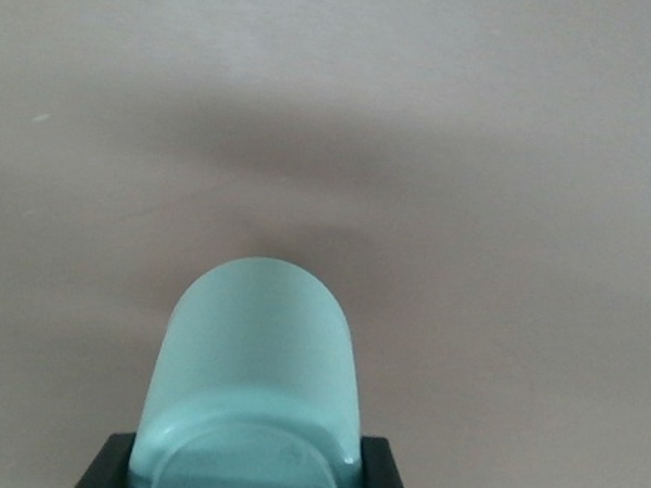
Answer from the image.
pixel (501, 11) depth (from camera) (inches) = 12.7
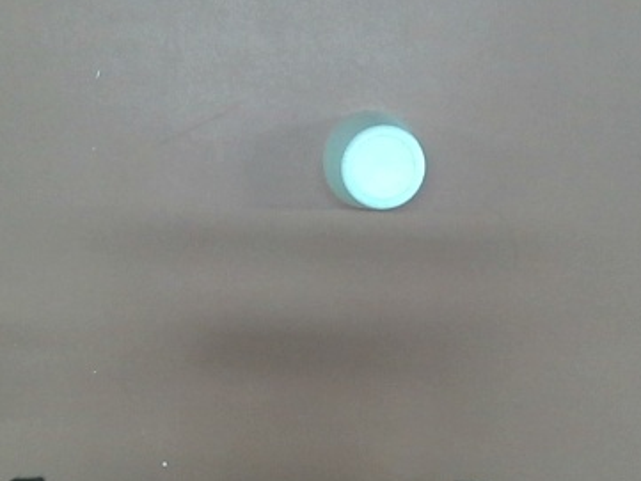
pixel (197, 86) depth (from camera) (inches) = 20.9
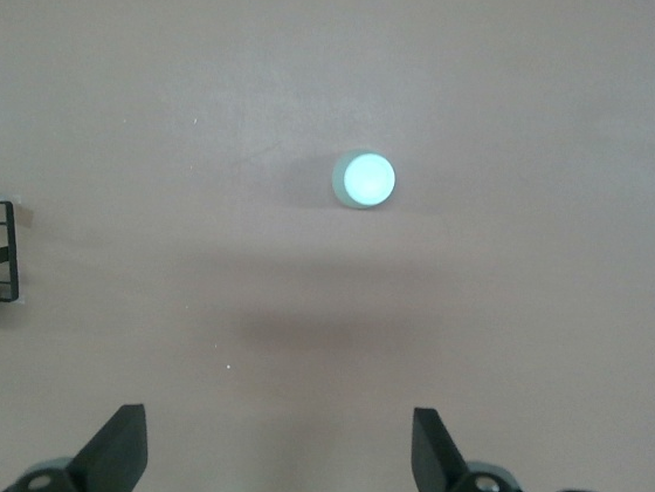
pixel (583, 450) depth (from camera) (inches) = 26.2
